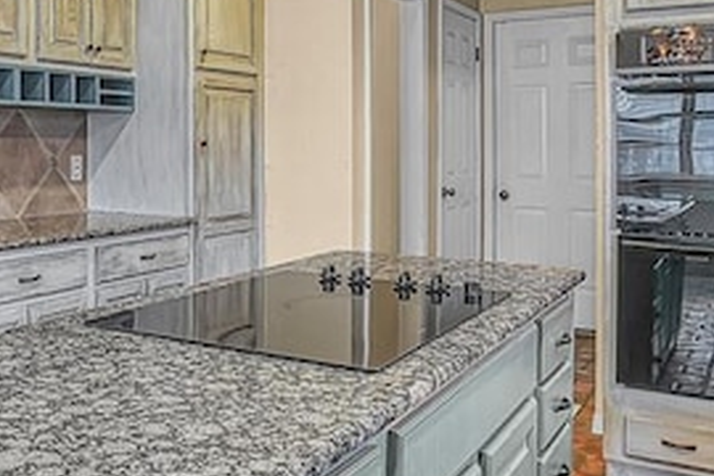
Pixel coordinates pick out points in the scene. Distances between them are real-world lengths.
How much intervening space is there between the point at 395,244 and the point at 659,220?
203 cm

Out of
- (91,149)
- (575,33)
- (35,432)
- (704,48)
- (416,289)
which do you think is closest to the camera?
(35,432)

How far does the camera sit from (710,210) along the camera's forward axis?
128 inches

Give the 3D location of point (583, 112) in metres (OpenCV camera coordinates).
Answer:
(1.35, -0.80, 5.83)

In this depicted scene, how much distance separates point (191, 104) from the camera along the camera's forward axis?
12.4 feet

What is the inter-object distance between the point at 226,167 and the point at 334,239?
2.00ft

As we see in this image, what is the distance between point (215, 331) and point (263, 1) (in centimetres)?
300

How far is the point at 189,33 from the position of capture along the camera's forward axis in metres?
3.76

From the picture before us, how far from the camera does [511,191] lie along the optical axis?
6.13 meters

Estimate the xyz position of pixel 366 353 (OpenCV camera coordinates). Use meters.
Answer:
(0.01, 0.18, 1.48)

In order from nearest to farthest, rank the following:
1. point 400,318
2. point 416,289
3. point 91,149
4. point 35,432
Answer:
point 35,432, point 400,318, point 416,289, point 91,149

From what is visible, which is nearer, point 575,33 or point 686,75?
point 686,75

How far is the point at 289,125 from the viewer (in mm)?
4293

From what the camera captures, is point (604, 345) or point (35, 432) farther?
point (604, 345)

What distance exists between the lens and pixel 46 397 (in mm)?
1176

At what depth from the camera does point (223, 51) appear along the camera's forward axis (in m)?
3.97

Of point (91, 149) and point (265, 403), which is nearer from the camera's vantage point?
point (265, 403)

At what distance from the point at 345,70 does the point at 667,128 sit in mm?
1436

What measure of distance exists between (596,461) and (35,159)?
258 cm

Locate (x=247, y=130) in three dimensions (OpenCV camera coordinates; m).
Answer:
(-0.53, -0.52, 4.20)

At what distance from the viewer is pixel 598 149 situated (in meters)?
3.53

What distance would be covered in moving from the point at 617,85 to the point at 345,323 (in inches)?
78.8

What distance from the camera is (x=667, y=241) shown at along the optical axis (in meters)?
3.32
